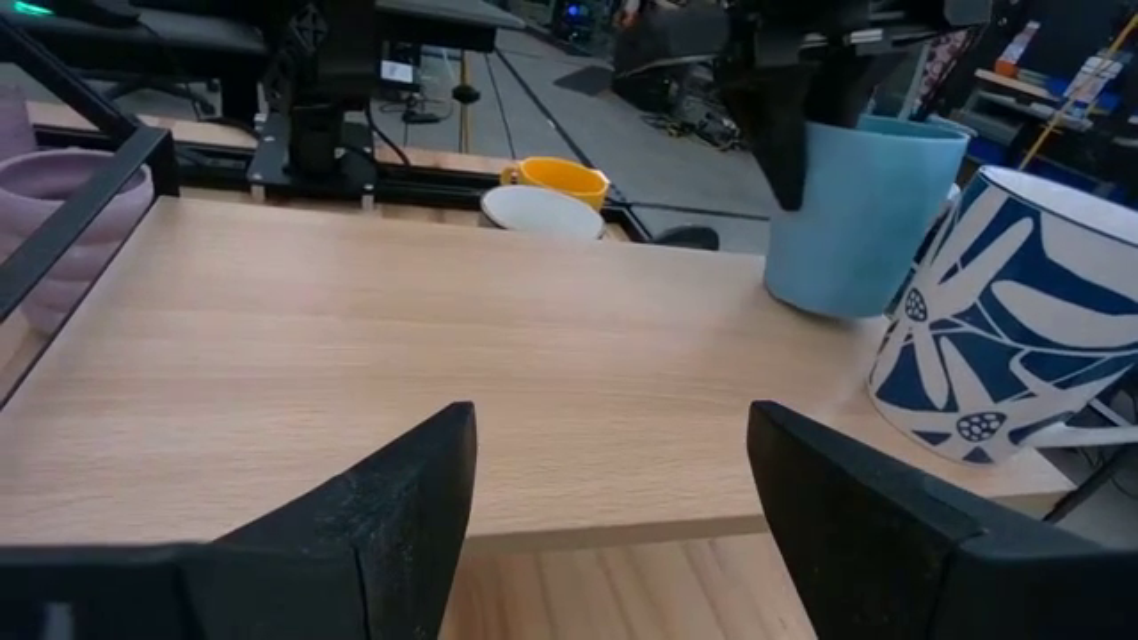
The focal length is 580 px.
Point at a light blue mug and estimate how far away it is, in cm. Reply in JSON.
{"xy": [882, 166], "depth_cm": 26.3}
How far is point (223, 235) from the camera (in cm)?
26.4
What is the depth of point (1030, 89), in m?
2.63
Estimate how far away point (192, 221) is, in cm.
26.6
